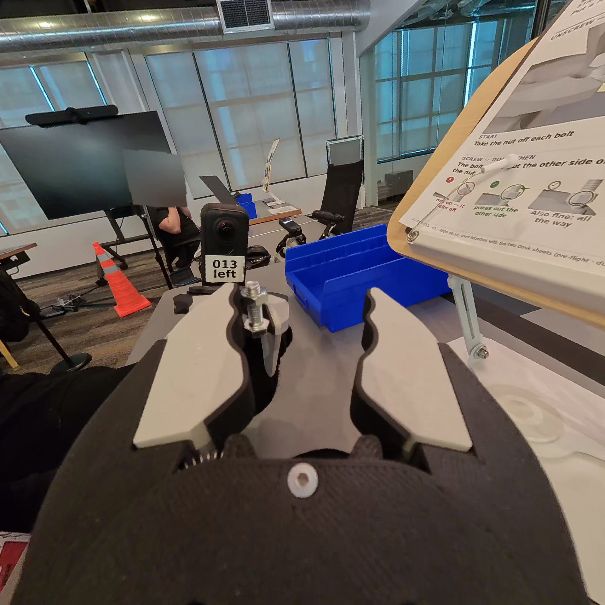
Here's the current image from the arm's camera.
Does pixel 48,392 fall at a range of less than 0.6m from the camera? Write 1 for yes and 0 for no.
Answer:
1
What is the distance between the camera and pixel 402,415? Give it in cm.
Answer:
6.7cm.
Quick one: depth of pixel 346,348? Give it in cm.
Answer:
38.4cm.
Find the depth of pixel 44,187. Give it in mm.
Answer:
3034mm.
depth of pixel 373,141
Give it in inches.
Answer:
189.6in.
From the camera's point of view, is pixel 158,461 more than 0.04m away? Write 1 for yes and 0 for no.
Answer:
1
